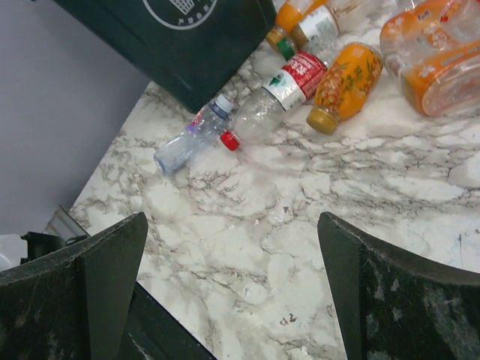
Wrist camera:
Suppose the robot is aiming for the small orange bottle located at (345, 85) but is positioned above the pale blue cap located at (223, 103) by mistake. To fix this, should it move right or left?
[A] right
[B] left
[A]

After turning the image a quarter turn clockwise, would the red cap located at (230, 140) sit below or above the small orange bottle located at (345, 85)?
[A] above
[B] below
[A]

